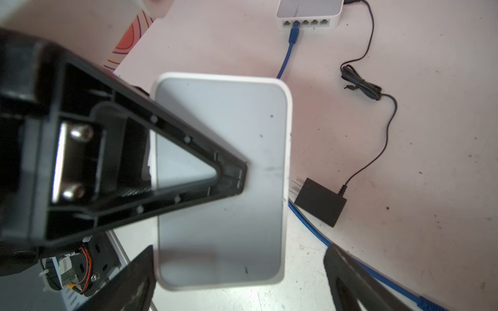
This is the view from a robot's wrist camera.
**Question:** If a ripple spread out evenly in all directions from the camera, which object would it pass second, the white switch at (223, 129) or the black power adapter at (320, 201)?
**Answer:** The black power adapter.

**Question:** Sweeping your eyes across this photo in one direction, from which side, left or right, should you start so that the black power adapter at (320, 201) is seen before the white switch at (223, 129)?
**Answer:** Right.

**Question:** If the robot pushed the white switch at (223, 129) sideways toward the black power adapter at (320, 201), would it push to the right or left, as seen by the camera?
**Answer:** Right.

